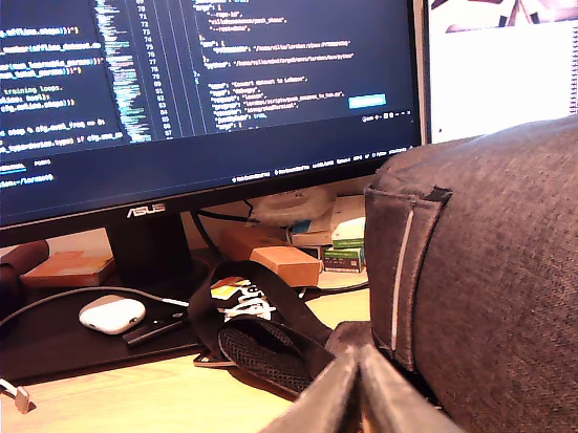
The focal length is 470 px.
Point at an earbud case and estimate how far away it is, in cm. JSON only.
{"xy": [109, 311], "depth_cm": 50.4}
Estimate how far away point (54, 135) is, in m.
0.401
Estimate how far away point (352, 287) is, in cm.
56.4
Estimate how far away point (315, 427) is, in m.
0.088
